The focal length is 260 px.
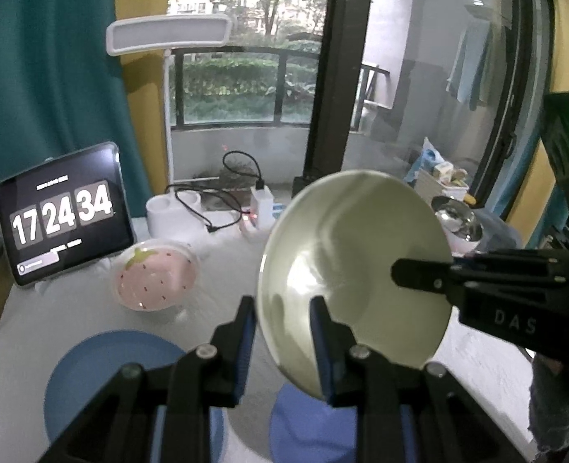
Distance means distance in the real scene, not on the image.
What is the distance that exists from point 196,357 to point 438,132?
2.861 ft

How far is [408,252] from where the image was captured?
151 millimetres

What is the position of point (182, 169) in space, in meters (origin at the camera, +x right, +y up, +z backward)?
(-0.230, 0.141, -0.533)

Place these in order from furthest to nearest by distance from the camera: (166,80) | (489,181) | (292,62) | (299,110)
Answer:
(489,181)
(299,110)
(292,62)
(166,80)

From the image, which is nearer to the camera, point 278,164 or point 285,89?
point 285,89

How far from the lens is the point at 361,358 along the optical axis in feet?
0.239

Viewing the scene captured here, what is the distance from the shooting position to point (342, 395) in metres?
0.065

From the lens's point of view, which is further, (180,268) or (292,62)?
(292,62)

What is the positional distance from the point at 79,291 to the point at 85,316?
51 mm

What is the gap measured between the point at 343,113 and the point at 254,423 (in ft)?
1.861

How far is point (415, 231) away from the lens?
143 millimetres

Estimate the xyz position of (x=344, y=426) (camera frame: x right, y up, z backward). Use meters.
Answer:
(0.064, -0.204, -0.203)

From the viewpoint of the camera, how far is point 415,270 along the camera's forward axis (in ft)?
0.455

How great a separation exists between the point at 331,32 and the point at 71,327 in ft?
2.266

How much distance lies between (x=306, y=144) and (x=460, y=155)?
0.658 meters

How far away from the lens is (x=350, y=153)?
0.615m

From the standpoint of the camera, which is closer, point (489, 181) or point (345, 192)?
point (345, 192)

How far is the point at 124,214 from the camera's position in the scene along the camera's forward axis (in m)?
0.343

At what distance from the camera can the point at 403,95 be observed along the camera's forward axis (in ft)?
1.777

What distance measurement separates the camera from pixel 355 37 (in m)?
0.393

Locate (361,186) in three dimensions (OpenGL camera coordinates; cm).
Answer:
(4.4, 2.6, -13.9)

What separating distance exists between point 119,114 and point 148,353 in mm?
321

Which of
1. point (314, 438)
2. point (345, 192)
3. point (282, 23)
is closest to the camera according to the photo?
point (345, 192)
